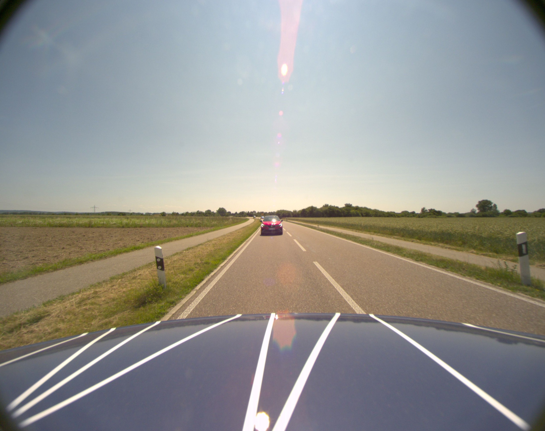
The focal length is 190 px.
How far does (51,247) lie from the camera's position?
12.6 meters

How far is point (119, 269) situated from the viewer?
734cm

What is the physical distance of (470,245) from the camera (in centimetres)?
1117

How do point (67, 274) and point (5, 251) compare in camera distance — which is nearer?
point (67, 274)

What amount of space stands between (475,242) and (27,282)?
19816 mm

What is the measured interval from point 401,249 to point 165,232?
2539 centimetres

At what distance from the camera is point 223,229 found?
95.1 ft

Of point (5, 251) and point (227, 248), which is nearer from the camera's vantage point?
point (227, 248)

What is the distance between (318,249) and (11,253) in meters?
17.3

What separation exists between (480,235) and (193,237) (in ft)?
68.8

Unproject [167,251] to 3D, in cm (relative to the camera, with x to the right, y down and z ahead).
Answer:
(-619, 195, 1114)

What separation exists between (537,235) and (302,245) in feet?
40.3

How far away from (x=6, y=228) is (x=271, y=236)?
39.7 meters

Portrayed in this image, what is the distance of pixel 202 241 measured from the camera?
14.9m

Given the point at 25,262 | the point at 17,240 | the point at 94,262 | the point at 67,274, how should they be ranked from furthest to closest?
the point at 17,240, the point at 25,262, the point at 94,262, the point at 67,274

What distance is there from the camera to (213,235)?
19.7 meters

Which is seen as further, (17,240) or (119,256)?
(17,240)

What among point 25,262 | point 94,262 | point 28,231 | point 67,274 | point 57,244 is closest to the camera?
point 67,274

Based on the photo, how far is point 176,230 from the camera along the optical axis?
27141mm

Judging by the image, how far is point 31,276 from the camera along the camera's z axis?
6.21 m

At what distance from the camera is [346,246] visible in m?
9.90

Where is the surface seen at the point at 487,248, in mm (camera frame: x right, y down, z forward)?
(11500, 1621, 10276)

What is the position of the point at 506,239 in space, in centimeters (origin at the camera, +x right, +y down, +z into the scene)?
(1212, 112, 995)
